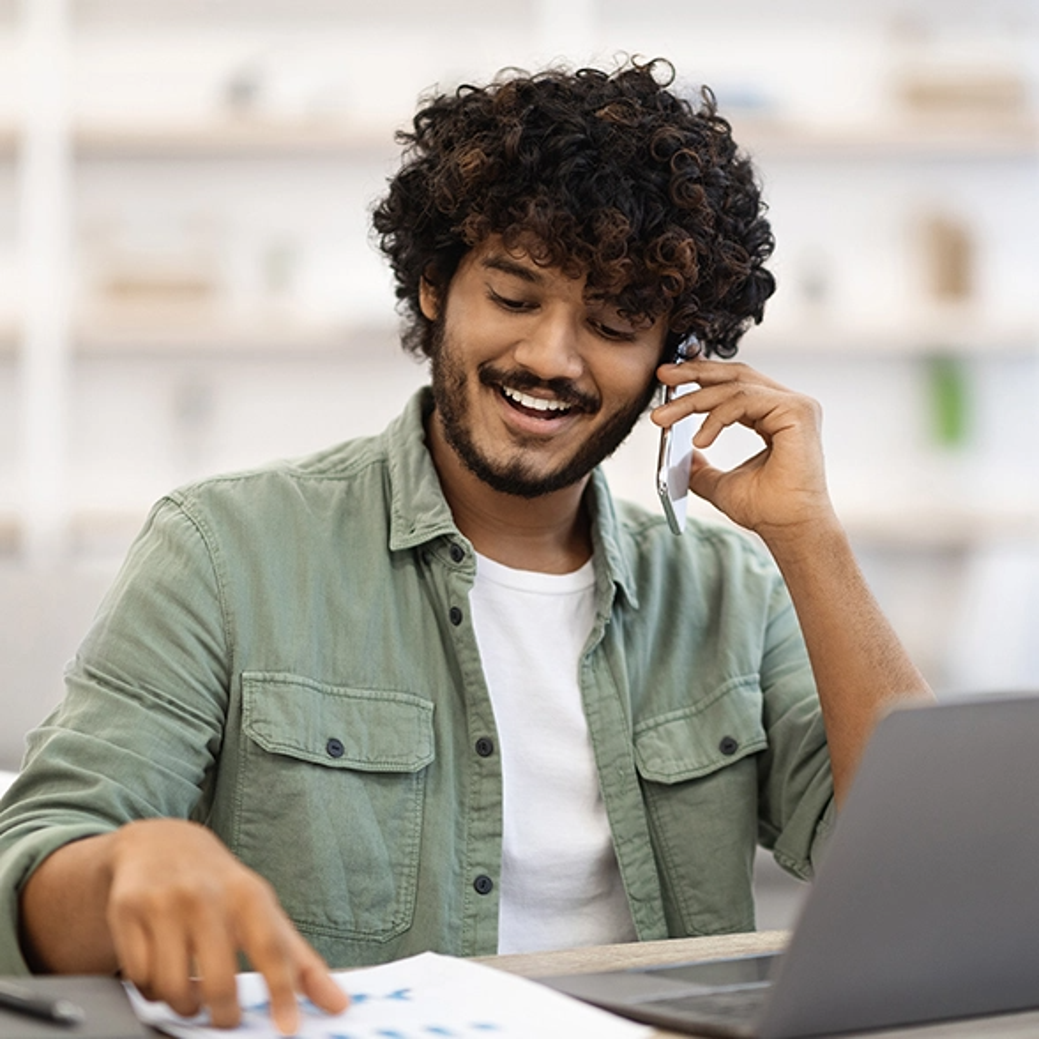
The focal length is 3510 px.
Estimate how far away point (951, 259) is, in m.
4.57
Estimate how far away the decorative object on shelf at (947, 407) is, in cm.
461.3
